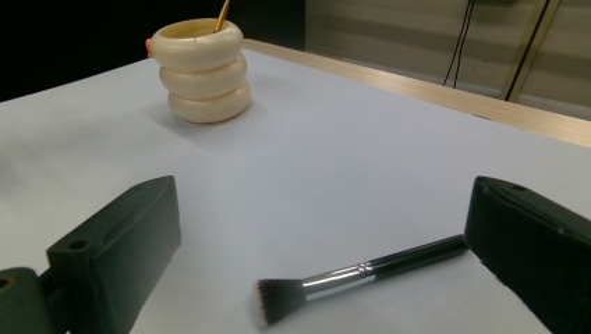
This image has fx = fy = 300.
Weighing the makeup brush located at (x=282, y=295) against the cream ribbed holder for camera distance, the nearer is the makeup brush.
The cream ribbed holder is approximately 9.4 centimeters in width.
